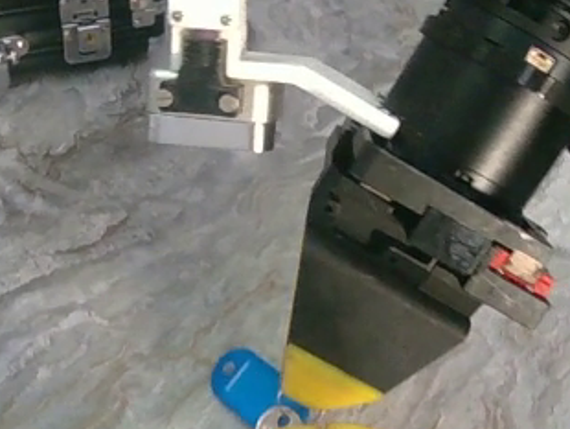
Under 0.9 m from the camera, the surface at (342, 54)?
yes

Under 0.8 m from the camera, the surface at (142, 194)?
yes

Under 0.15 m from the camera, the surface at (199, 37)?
no

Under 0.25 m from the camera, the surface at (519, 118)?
yes

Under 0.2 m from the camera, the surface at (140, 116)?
no

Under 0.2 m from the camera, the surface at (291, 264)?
no

